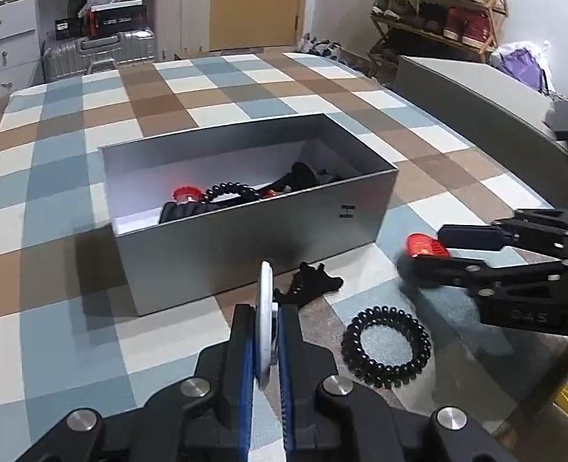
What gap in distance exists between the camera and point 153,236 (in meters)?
0.169

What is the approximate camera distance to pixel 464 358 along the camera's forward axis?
20.1 cm

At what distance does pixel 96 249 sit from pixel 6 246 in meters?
0.082

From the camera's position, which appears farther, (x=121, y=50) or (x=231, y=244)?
(x=121, y=50)

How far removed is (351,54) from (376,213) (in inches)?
83.86

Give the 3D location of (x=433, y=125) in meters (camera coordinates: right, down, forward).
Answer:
(0.213, -0.147, 0.472)

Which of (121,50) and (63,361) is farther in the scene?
(121,50)

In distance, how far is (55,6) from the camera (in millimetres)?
1364

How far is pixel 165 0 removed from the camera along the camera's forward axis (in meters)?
1.347

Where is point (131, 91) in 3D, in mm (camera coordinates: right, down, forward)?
(-212, -196, 457)

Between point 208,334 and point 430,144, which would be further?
point 430,144

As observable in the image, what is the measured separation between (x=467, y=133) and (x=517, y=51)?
1084mm

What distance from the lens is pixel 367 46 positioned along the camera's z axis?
2.039m

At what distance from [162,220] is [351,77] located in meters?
0.505

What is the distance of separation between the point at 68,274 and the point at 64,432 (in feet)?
0.612

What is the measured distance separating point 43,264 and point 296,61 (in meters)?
0.573

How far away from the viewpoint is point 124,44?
1211 mm

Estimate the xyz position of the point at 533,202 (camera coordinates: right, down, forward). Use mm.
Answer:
(294, -33, 358)

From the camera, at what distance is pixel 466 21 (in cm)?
121.2

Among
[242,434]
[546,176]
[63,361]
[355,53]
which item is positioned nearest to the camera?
[242,434]

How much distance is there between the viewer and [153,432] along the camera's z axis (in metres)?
0.062

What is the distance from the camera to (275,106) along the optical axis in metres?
0.450

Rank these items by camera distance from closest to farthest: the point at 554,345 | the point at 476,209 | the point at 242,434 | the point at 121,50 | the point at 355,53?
the point at 242,434, the point at 554,345, the point at 476,209, the point at 121,50, the point at 355,53
